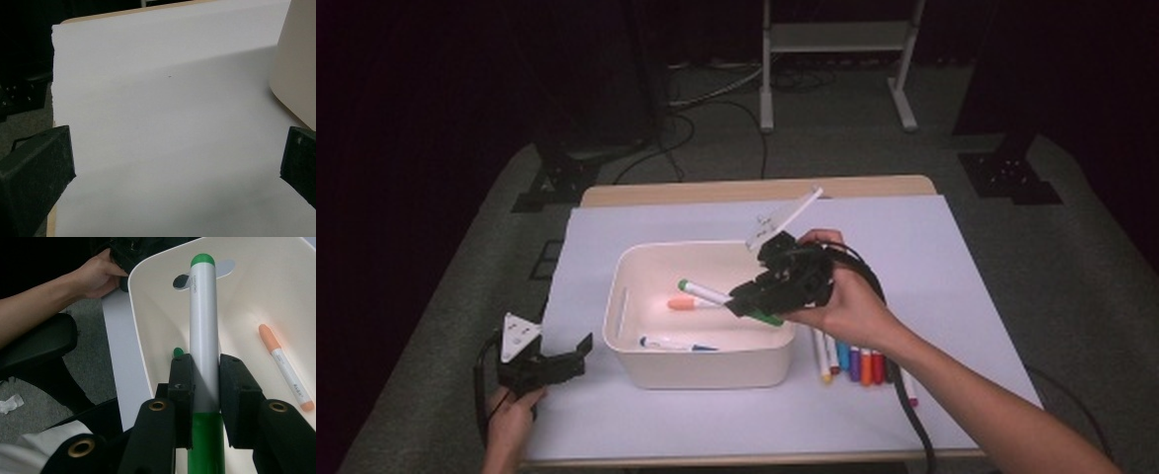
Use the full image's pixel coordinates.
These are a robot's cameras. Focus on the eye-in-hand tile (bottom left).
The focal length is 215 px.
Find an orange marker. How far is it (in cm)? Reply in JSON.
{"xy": [285, 367], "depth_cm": 28.5}
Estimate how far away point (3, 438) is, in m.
1.06
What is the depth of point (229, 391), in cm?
8.1
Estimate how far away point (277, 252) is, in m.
0.25
